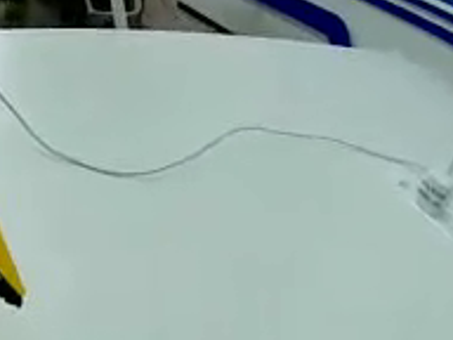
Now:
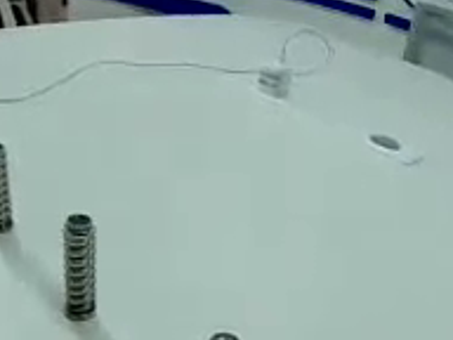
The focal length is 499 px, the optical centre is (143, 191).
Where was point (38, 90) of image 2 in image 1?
[157, 162]
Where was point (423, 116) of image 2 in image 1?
out of view
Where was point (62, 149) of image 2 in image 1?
[186, 300]
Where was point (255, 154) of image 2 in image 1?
[418, 335]
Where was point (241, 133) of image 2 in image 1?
[402, 289]
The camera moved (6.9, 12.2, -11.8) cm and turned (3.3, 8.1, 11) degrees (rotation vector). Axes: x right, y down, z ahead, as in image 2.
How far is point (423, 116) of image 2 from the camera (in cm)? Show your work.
Match in image 1: out of view, so can't triangulate
Depth ≈ 62.9 cm
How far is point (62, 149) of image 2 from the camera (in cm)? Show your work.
Match in image 1: (186, 300)
Lens distortion: small
With the camera's turn undone = (186, 300) rotated by (-3.3, -8.1, -11) degrees = (139, 326)
Disparity in y = 326 - 149 = 177 px
Pixels from centre = 326 - 191 = 135 px
Depth = (focal length · move down - pixels from centre · move ahead) / disparity = (499 · 12.2 - 135 · (-11.8)) / 177 = (6087.8 - (-1593)) / 177 = 7680.8 / 177 = 43.4 cm
